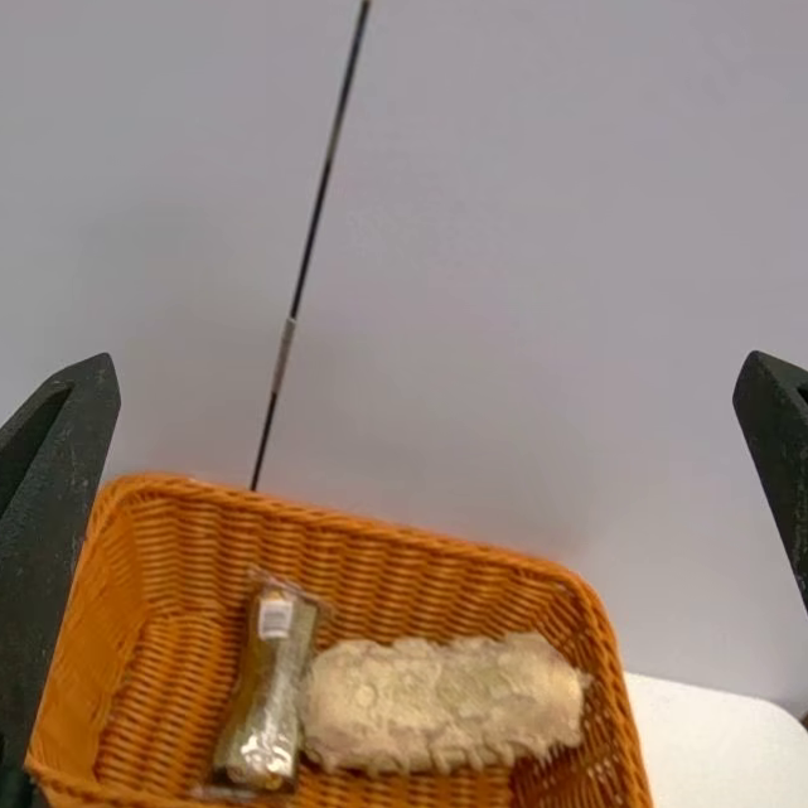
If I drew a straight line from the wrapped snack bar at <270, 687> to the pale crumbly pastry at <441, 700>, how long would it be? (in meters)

approx 0.088m

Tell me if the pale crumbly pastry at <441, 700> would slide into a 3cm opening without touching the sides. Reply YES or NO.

NO

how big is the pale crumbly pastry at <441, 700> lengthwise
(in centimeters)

About 14.4cm, I think.

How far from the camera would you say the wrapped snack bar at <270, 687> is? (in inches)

About 16.3in from the camera.

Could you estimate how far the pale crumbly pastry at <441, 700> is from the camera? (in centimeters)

Roughly 42.2cm.

